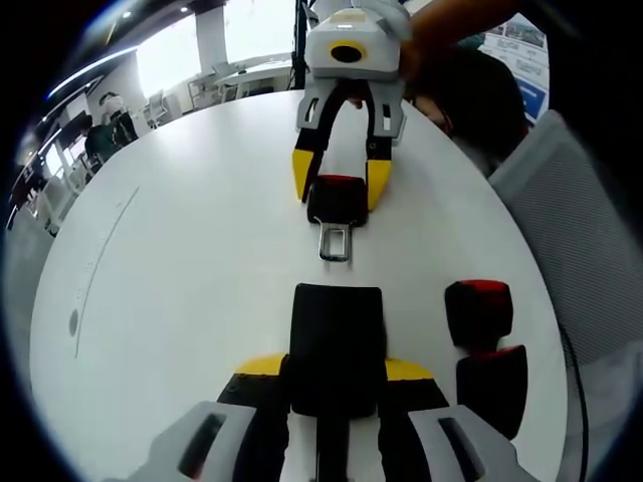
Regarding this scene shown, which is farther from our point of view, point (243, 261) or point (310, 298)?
point (243, 261)

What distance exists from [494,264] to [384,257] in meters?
0.120

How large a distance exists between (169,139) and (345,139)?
1.485 ft

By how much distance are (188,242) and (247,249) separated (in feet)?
0.231

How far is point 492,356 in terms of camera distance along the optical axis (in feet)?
0.309

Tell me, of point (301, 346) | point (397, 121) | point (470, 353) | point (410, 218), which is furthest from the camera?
point (410, 218)

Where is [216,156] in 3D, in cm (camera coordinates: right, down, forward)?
(-17.7, -15.5, 26.6)

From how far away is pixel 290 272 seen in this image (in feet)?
0.527

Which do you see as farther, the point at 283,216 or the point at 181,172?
the point at 181,172

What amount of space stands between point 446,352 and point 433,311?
0.033 meters

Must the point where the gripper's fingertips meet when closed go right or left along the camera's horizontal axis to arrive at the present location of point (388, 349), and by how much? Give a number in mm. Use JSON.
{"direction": "right", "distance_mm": 35}

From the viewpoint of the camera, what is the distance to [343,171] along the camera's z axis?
23.3 cm

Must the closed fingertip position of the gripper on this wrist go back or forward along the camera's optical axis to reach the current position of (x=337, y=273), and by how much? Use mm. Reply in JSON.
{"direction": "forward", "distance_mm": 45}

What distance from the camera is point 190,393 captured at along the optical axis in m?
0.105

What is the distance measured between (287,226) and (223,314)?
0.094m

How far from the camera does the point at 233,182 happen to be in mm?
225

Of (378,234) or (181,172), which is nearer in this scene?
(378,234)

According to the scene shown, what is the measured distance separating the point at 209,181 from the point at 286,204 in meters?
0.125

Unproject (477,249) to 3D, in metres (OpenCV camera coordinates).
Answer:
(0.145, -0.007, 0.175)

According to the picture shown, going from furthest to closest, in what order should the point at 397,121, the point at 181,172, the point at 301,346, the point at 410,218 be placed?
the point at 181,172 → the point at 410,218 → the point at 397,121 → the point at 301,346

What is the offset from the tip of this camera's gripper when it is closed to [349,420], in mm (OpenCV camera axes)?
(6, 32, -23)

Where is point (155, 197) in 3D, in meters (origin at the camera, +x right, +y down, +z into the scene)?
(-0.255, -0.087, 0.221)

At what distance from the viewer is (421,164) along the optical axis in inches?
9.87

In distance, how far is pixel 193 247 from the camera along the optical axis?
0.173 meters

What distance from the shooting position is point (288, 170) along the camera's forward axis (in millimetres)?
235

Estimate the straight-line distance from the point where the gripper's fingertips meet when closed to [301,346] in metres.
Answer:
0.026

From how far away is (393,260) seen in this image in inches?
6.59
